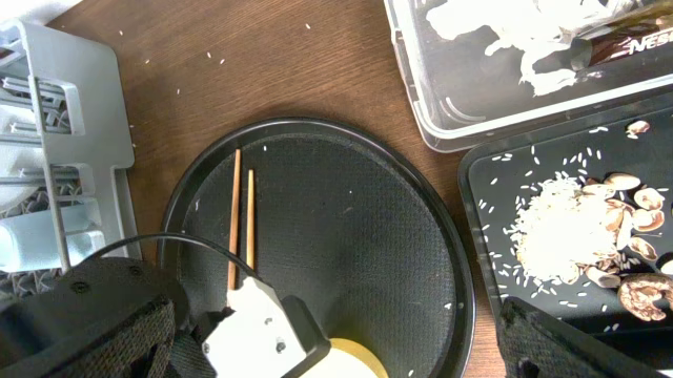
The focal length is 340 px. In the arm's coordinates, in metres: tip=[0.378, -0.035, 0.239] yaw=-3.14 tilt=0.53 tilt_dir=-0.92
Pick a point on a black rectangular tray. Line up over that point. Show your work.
Black rectangular tray: at (641, 158)
Where the gripper would land: (420, 220)
Error right in the picture ~ 0.170 m
Error up in the picture ~ 0.057 m
Picture right, in the arm's axes = (cos(yaw), sin(yaw)) = (cos(-3.14), sin(-3.14)) = (-1.000, -0.002)
Picture up, in the arm's axes = (-sin(yaw), cos(yaw)) = (0.002, -1.000)
Move = error right * picture right + error up * picture up = 0.170 * (-1.000, -0.002) + 0.057 * (0.002, -1.000) = (-0.170, -0.057) m
New position = tip + move = (0.378, -0.035) + (-0.170, -0.057) = (0.208, -0.092) m
Distance to move = sqrt((-0.170)**2 + (-0.057)**2) = 0.179 m
Lined up already (within 0.02 m)? 0.179 >= 0.02, so no
